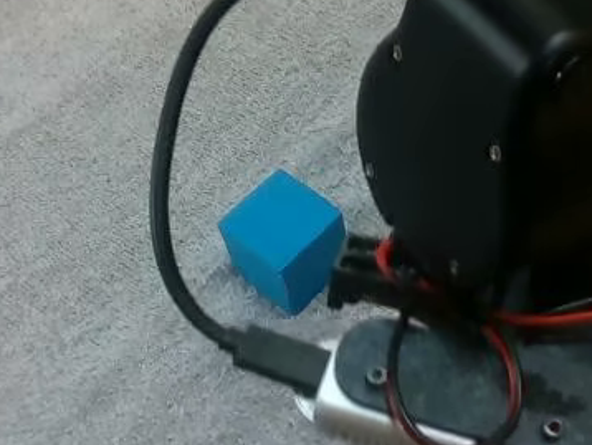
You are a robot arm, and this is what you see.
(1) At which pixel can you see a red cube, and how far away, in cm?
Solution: No red cube in this image
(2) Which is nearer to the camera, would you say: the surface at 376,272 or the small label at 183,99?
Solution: Not visible
